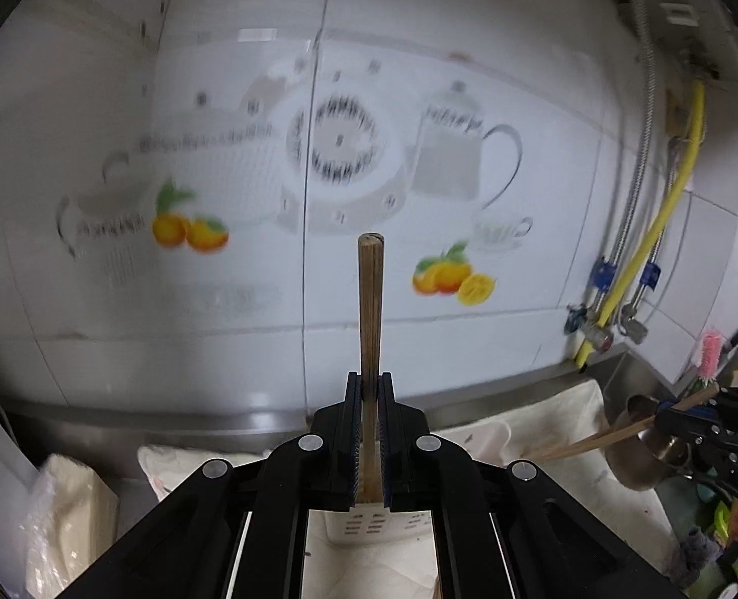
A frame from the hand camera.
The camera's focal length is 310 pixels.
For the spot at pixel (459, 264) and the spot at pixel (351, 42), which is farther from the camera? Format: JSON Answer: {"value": "spot at pixel (459, 264)"}
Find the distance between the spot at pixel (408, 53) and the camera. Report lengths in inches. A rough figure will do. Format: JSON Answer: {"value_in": 7}
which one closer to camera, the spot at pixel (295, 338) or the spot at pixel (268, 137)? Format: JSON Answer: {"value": "spot at pixel (268, 137)"}
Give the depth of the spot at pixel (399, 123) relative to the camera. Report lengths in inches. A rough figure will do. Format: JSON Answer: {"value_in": 8}
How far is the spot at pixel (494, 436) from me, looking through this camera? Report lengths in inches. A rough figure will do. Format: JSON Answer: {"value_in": 12}
